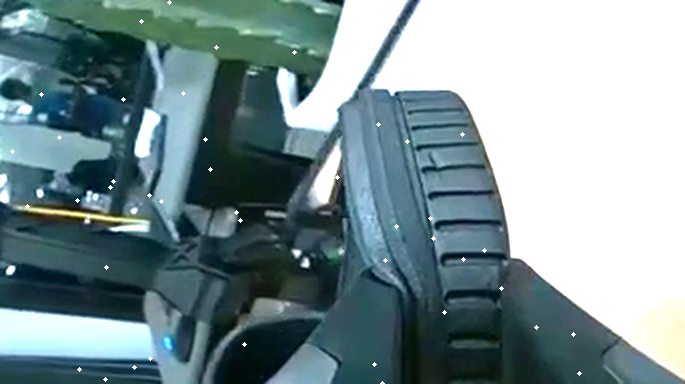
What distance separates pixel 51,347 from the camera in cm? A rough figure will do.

346 cm

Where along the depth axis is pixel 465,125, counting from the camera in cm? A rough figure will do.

11 cm

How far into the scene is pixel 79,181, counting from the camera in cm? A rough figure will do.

370 cm

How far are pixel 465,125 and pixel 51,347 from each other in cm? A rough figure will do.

377 cm

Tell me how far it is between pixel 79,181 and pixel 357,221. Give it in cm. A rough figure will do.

388 cm

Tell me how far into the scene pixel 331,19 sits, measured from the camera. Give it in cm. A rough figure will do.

50 cm

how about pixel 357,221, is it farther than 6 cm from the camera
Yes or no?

yes

